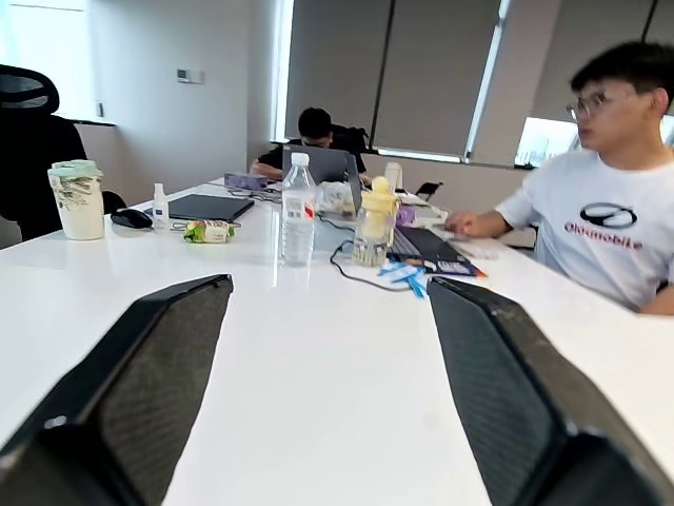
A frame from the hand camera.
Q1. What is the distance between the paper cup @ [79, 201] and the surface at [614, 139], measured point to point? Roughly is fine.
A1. roughly 1212 mm

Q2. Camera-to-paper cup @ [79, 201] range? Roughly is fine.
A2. roughly 648 mm

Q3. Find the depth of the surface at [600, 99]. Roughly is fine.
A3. roughly 750 mm

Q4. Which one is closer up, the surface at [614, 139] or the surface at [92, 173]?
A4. the surface at [92, 173]

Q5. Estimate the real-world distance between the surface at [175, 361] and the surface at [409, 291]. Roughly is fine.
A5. roughly 578 mm

